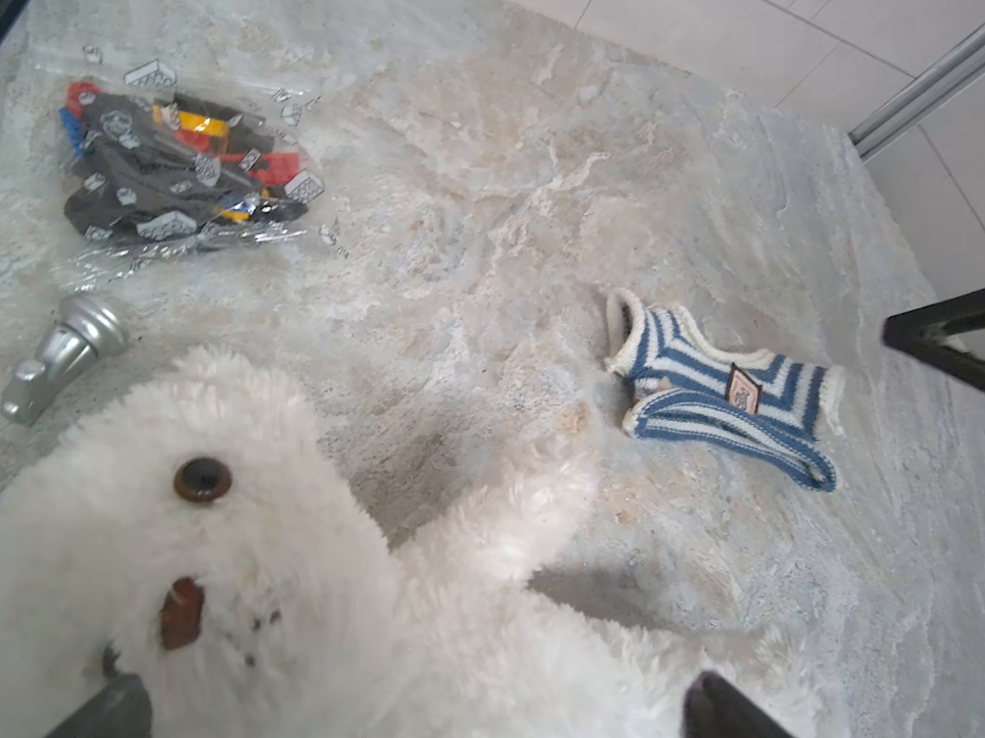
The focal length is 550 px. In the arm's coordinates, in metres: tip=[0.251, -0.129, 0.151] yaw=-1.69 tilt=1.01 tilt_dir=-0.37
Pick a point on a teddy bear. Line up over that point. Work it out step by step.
Teddy bear: pixel (372, 688)
Where the gripper would land: (265, 705)
Offset right in the picture ≈ 0.016 m
Offset up in the picture ≈ 0.004 m
Picture right, in the arm's axes = (cos(yaw), sin(yaw)) = (cos(-1.69), sin(-1.69)) = (-0.119, -0.993)
Picture up, in the arm's axes = (-sin(yaw), cos(yaw)) = (0.993, -0.119)
Move = offset right × picture right + offset up × picture up = 0.016 × (-0.119, -0.993) + 0.004 × (0.993, -0.119) = (0.002, -0.016) m
Target = tip + move = (0.251, -0.129) + (0.002, -0.016) = (0.253, -0.145) m
Length of the move = √(0.002² + (-0.016)²) = 0.016 m
Already lined up (within 0.02 m)? 0.016 < 0.02, so yes
